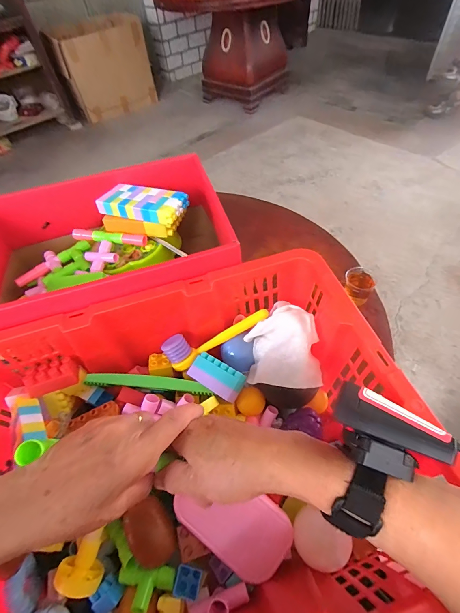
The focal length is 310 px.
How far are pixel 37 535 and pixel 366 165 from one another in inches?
74.01

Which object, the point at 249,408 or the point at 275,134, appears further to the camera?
the point at 275,134

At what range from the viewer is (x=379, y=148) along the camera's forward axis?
165.3 cm

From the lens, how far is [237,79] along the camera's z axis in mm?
1971

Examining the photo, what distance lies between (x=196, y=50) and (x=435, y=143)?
1798 millimetres

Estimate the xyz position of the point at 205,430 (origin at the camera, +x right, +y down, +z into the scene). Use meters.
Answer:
(-0.020, 0.099, 0.244)

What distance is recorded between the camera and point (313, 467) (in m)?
0.201

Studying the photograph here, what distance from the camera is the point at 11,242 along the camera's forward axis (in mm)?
545

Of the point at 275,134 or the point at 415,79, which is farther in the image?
the point at 415,79

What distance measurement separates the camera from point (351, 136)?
5.621 feet

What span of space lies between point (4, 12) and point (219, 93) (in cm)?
117.5

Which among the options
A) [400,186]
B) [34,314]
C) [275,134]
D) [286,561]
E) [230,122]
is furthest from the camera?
[230,122]

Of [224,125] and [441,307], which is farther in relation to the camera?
[224,125]

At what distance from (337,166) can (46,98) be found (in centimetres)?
184.7

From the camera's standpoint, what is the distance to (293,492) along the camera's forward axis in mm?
198

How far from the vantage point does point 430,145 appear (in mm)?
1633

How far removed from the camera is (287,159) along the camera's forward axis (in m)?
1.755

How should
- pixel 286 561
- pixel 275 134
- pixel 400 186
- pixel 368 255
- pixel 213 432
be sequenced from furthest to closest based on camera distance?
1. pixel 275 134
2. pixel 400 186
3. pixel 368 255
4. pixel 286 561
5. pixel 213 432

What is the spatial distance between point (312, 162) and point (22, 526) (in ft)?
6.161

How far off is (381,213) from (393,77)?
4.772 ft

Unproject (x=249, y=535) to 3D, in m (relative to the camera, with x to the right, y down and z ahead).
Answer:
(0.020, 0.239, 0.317)

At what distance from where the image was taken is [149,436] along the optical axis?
0.753ft

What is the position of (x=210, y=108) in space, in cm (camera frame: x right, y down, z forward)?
(-13.2, -135.6, 208.3)
